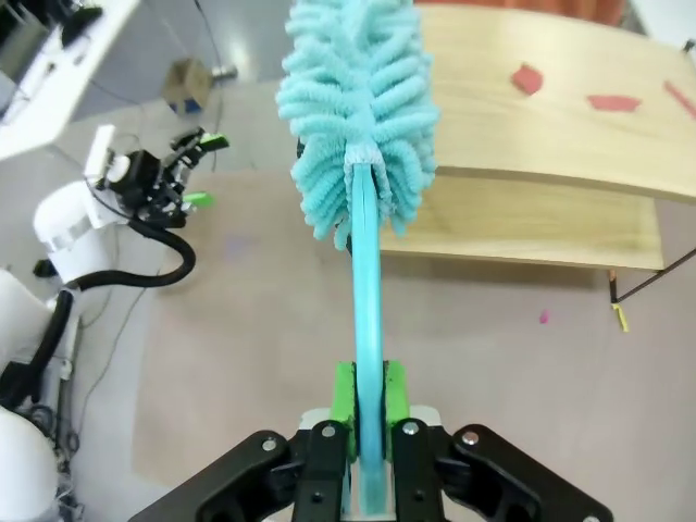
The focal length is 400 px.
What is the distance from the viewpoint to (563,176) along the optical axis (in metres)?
0.234

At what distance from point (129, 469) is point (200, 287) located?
0.391 meters

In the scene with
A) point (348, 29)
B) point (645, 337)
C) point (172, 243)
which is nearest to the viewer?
point (348, 29)

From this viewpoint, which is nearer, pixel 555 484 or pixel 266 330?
pixel 555 484

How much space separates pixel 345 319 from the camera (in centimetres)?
59.5

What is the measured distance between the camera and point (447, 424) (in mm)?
509

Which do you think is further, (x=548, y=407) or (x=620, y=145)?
(x=548, y=407)

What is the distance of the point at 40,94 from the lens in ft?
3.534

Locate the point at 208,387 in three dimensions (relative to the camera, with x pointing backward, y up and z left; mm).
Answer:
(-630, -195, 217)

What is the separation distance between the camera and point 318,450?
0.095 metres

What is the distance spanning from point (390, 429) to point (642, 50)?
37.4 centimetres

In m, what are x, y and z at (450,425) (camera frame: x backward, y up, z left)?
(-0.506, -0.212, -0.157)

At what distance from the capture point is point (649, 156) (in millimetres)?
213

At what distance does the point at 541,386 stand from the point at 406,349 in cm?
20.2

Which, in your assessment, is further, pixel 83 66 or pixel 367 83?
pixel 83 66

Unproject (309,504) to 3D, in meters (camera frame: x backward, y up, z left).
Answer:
(-0.078, -0.052, 0.006)

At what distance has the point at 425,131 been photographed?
14.1 centimetres

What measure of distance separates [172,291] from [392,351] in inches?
16.58

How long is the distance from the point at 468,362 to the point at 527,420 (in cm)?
12.0

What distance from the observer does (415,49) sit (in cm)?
13.9

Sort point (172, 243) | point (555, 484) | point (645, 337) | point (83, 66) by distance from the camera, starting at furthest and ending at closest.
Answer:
point (83, 66) → point (172, 243) → point (645, 337) → point (555, 484)

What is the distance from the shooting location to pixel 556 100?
24.7cm

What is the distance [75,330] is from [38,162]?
0.786 metres
